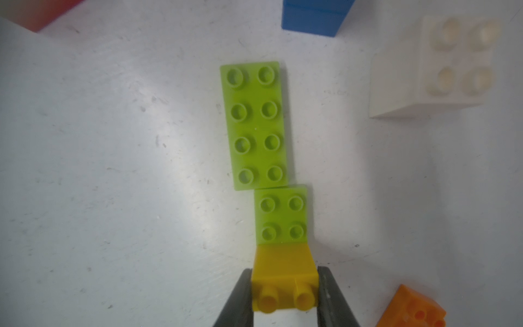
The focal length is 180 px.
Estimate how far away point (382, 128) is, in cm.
11.0
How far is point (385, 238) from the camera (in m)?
0.121
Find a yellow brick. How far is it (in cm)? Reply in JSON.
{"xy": [284, 278], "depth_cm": 8.3}
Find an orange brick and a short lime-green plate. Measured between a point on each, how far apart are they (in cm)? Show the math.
Orange brick: at (413, 310), depth ≈ 11.9 cm
Short lime-green plate: at (282, 215), depth ≈ 10.5 cm
Difference across the image ≈ 10.6 cm
Depth difference = 11.9 − 10.5 = 1.4 cm
Total distance = √(difference across the image² + depth difference²) = √(10.6² + 1.4²) = 10.7 cm
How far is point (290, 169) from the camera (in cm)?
11.0
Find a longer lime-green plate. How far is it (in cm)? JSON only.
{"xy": [256, 124], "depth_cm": 9.7}
